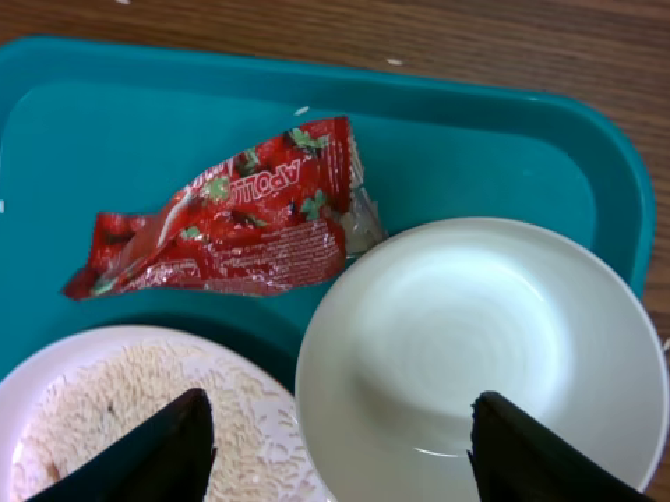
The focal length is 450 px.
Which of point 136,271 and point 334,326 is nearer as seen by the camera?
point 334,326

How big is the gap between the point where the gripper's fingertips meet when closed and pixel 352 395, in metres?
0.073

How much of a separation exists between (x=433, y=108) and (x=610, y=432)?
133 millimetres

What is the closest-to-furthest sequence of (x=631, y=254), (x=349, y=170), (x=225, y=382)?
(x=349, y=170)
(x=631, y=254)
(x=225, y=382)

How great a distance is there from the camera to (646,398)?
0.459ft

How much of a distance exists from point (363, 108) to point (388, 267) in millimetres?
73

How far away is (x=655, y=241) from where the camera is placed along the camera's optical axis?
18.3cm

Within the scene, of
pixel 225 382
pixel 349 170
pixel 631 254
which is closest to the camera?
pixel 349 170

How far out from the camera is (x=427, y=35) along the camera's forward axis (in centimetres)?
19.1

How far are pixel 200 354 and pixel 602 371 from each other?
15.1 centimetres

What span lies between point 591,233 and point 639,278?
2.5cm

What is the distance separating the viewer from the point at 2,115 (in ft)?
0.698

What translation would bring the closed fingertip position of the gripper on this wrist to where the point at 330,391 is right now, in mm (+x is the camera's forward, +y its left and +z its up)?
(63, 3, -14)

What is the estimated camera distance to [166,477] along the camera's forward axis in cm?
7.3

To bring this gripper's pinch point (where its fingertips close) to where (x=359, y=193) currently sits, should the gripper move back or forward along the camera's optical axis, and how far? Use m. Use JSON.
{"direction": "forward", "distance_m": 0.059}

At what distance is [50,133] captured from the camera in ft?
0.695

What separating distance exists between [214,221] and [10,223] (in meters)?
0.119

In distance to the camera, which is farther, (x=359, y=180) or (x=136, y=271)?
(x=136, y=271)

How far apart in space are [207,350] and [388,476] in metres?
0.085

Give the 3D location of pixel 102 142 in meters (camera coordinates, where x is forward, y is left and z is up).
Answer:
(0.209, 0.107, 0.050)

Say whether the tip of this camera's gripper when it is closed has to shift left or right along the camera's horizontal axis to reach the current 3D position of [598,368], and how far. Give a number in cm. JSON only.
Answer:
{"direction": "right", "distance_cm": 8.9}

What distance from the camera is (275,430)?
0.196 metres

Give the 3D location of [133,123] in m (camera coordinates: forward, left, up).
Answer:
(0.206, 0.092, 0.058)

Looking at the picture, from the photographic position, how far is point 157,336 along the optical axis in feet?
0.624

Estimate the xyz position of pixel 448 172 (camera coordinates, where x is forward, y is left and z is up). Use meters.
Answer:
(0.190, -0.048, 0.033)

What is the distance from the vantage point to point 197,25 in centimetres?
20.4
